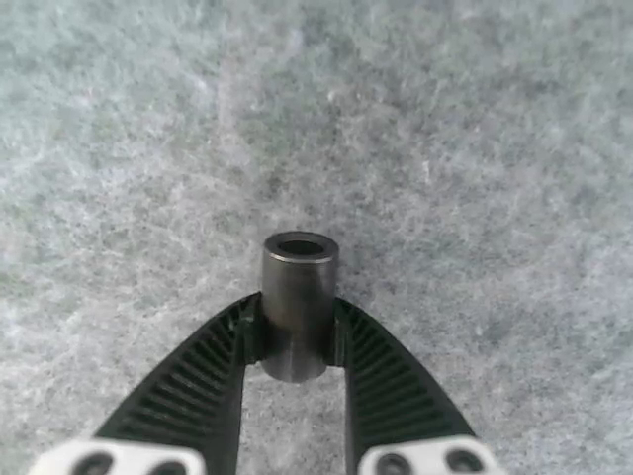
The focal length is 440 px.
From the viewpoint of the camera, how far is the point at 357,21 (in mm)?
106

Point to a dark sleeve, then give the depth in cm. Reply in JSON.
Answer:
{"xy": [300, 286], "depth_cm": 10.6}

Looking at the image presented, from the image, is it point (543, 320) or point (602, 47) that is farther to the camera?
point (543, 320)

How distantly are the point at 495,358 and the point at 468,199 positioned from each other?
0.051 m

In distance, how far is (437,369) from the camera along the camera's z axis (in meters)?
0.136

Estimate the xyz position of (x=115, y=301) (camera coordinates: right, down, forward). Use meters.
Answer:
(-0.061, 0.018, 0.130)

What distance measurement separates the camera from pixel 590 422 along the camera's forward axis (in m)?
0.143

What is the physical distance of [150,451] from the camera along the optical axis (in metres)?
0.075

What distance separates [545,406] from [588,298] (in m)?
0.038

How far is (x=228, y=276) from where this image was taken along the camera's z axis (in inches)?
4.99

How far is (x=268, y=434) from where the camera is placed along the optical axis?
5.62 inches

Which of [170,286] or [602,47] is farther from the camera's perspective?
[170,286]

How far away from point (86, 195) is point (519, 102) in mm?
116

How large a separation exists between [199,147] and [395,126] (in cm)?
5.1

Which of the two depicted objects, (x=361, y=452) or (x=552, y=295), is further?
(x=552, y=295)

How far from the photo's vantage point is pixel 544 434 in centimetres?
14.4

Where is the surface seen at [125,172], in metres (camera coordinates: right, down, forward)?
(-0.054, -0.017, 0.119)

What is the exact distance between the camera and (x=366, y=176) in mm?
117
